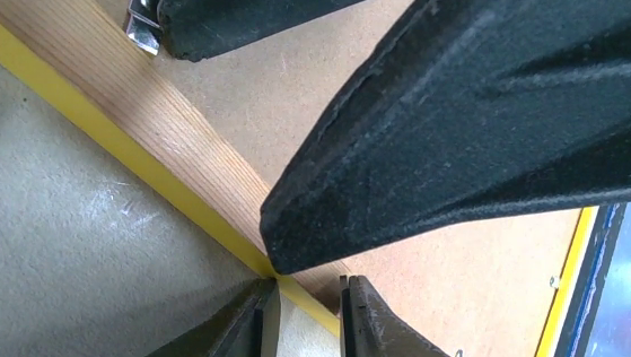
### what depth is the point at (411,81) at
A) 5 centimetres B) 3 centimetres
A)

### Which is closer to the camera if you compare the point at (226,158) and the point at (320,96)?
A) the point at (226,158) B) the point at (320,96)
A)

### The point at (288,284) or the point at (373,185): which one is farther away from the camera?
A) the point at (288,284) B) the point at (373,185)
A)

